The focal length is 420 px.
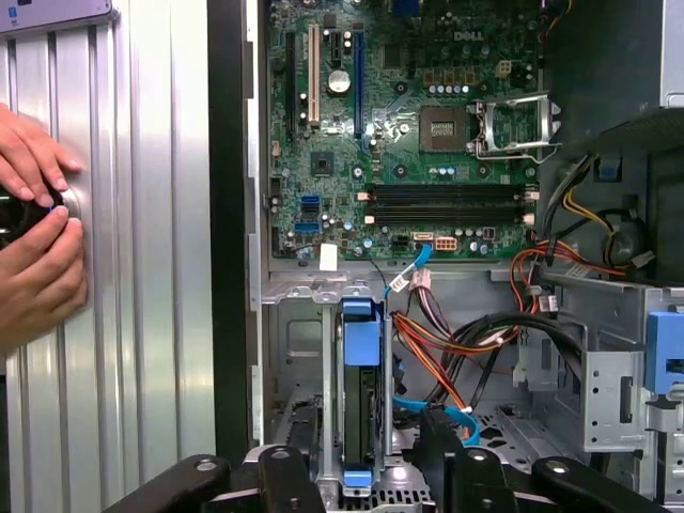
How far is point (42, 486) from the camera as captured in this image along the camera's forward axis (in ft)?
1.406

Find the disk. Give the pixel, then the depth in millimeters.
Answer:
(360, 400), 263 millimeters

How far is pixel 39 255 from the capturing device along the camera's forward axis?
0.376 metres

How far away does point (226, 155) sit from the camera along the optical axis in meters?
0.239

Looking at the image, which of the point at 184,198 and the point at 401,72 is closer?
the point at 401,72

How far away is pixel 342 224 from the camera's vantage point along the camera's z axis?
39.6 centimetres

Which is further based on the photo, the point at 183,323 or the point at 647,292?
the point at 183,323

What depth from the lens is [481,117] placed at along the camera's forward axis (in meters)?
0.385

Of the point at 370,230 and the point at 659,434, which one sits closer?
the point at 659,434

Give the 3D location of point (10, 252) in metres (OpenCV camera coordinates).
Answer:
(-0.291, -0.008, 0.366)

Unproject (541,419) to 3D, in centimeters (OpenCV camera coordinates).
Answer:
(18.4, 14.5, 38.6)

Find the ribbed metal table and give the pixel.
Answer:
[140,321]

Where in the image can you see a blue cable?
[412, 404]

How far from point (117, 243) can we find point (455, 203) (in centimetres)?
33.3

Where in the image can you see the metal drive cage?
[299, 353]

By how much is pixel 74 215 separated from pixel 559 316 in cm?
45.7

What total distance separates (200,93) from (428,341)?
0.316 m

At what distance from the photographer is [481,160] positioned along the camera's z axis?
393mm

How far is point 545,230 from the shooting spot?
38.5 cm

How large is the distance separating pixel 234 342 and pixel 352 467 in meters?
0.109

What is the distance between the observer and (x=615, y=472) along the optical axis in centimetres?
27.3
